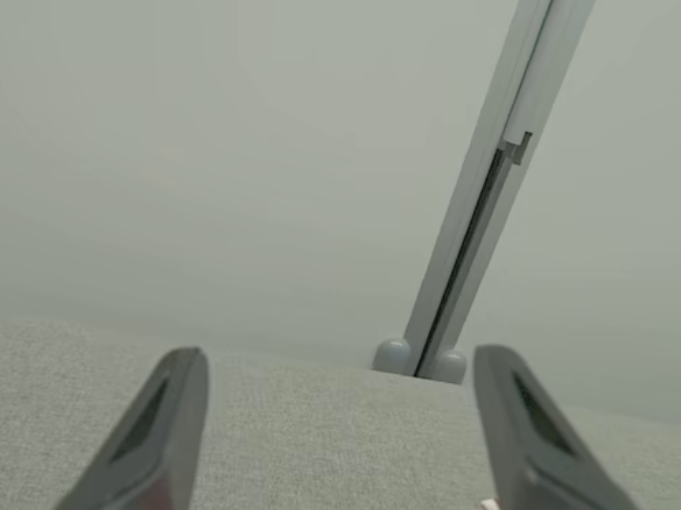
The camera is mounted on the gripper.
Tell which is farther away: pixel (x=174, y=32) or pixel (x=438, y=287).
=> Pixel (x=438, y=287).
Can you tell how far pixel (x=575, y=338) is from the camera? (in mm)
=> Approx. 782mm.
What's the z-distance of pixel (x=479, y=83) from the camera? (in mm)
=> Approx. 673mm.
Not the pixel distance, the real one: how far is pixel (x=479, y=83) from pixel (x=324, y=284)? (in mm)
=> Approx. 260mm.
